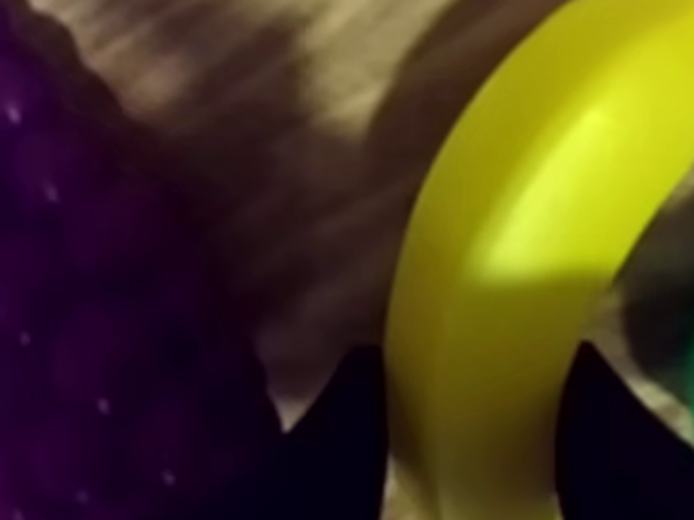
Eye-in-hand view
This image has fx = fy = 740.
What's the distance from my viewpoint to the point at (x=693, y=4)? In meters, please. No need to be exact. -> Roughly 0.09 m.
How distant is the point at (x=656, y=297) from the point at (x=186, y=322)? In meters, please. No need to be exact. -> About 0.11 m apart.
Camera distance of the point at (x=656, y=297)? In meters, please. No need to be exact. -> 0.16 m.
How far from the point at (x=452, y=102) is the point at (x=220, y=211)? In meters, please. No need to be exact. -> About 0.05 m, straight-line.
